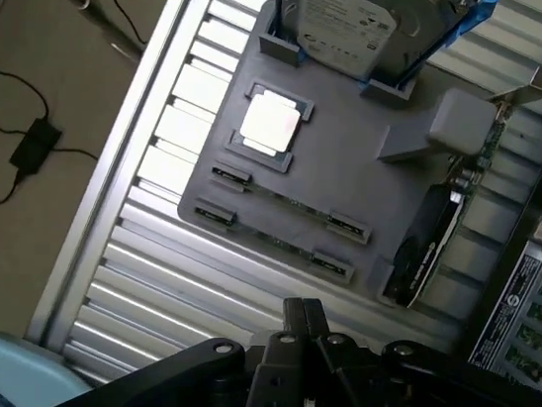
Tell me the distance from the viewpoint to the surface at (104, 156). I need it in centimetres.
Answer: Approx. 35.0 centimetres
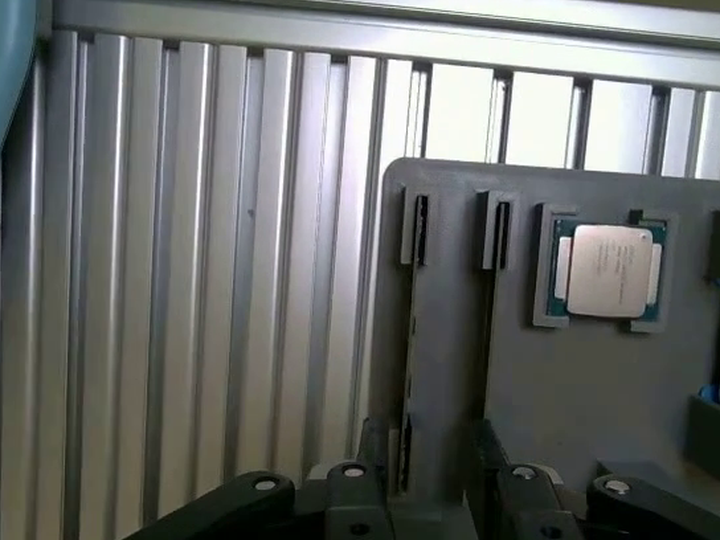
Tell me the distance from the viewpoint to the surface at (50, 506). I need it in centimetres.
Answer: Approx. 26.6 centimetres
